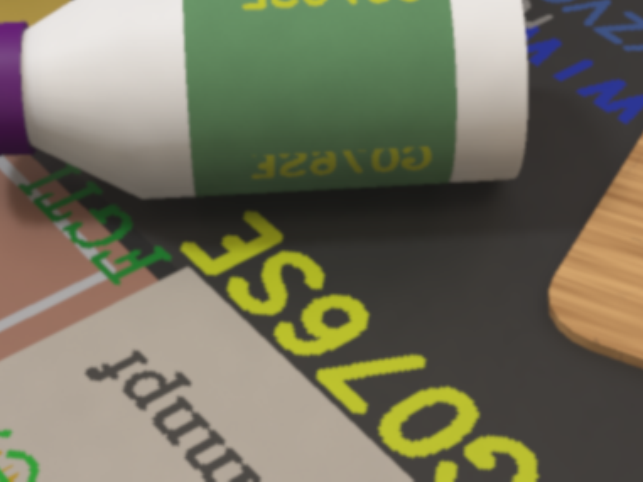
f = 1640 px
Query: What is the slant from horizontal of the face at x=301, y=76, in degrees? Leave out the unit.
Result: 56
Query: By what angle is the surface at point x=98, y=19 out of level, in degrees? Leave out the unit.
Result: 33
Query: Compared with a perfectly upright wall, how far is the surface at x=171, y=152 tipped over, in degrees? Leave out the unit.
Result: 0
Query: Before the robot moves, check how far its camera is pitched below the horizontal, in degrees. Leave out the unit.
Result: 42
